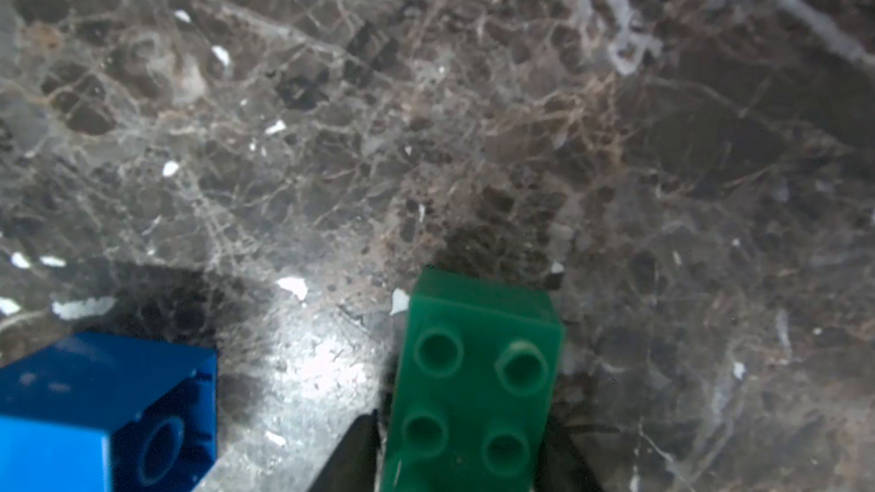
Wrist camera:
If a tool sweeps the blue brick at (71, 446) rightward in the camera image, does the blue brick at (71, 446) get closer to the long green brick at (482, 347)?
Answer: yes
If you index the photo as a matrix with rows counted from the top, does the blue brick at (71, 446) sit in an earlier row than the long green brick at (482, 347)?
Answer: no
Pushing the blue brick at (71, 446) rightward: does that bring it nearer the image centre?
Answer: yes
